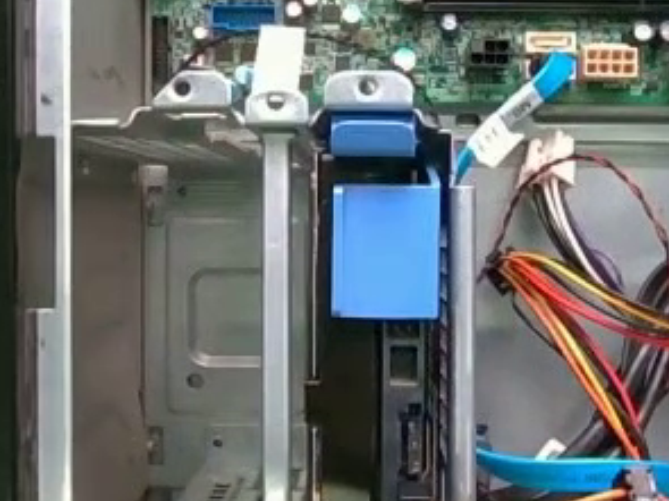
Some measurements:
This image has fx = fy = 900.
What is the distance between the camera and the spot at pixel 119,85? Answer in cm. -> About 29.6 cm from the camera.
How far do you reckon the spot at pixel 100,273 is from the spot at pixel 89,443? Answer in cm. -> Roughly 5.2 cm.
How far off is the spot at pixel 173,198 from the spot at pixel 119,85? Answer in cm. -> Looks like 5.4 cm.
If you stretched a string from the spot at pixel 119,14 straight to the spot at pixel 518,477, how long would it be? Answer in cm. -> It's about 19.0 cm.
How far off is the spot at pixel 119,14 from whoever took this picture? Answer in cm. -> Its depth is about 29.3 cm.
